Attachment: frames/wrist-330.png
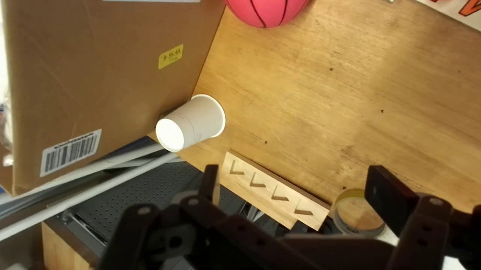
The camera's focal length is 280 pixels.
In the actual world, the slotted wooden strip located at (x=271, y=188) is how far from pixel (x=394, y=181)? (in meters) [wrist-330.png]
Roughly 0.384 m in a straight line.

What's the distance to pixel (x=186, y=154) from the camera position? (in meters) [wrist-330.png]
Pixel (x=186, y=154) sits about 0.614 m away.

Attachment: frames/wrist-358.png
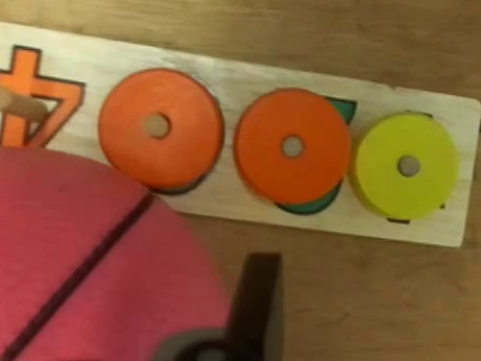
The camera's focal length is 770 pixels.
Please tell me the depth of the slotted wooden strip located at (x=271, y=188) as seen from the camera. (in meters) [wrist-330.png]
0.513 m, roughly.

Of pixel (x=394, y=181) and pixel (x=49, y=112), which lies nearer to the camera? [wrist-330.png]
Pixel (x=394, y=181), by the look of it.

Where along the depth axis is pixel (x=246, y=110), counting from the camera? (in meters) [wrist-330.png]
Its depth is about 0.496 m.

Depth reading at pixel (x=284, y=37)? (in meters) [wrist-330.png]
0.416 m or so.

